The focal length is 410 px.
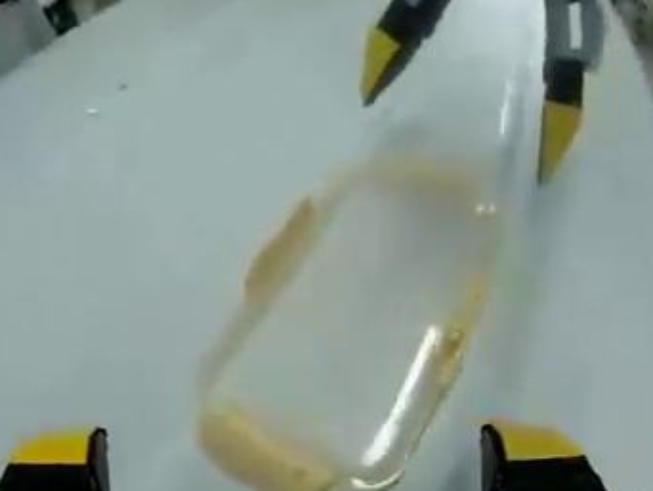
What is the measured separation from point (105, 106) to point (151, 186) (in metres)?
0.203

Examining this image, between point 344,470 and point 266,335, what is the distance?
8.0 cm

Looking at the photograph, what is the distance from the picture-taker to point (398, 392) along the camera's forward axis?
0.176m

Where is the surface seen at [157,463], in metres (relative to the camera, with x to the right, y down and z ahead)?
(-0.079, 0.105, 0.161)

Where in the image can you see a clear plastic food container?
[350, 327]

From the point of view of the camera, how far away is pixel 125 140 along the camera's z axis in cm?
34.4

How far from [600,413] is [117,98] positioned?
1.728ft

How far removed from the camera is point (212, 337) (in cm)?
20.4

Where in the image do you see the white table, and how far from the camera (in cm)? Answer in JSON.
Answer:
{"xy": [92, 222], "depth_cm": 27.4}

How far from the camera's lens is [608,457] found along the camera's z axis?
13.7 centimetres

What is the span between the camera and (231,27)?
50.1 centimetres

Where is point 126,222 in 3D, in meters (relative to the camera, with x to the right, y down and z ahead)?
(-0.144, -0.016, 0.268)

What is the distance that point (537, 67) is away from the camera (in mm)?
350

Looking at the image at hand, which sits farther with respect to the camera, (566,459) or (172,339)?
(172,339)

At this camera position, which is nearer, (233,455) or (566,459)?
(566,459)

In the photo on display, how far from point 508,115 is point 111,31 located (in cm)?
74.8

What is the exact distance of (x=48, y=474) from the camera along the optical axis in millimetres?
67

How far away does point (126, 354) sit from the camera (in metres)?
0.200
